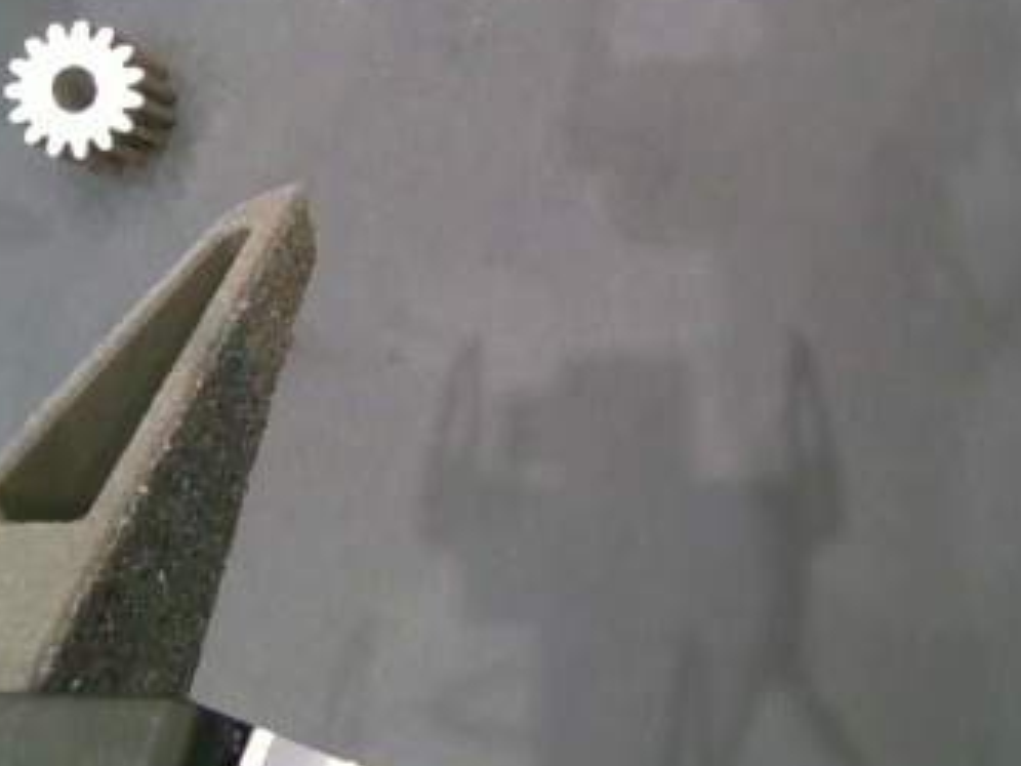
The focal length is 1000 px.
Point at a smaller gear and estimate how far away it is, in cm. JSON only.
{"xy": [87, 90], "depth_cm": 31.0}
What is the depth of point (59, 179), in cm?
32.3
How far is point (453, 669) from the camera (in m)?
0.313
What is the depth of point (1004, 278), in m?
0.320
